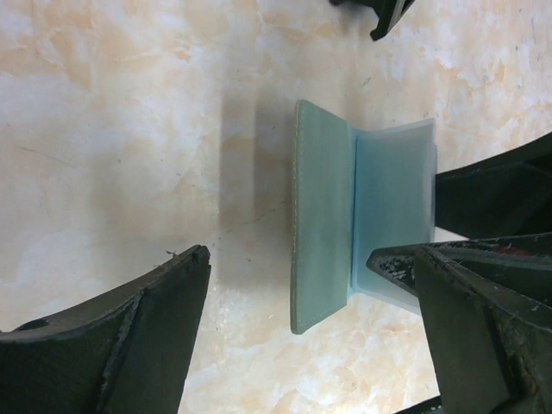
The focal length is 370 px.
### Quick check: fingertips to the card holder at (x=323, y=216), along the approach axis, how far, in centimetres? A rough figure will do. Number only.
3

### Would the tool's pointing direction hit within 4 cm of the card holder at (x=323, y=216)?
yep

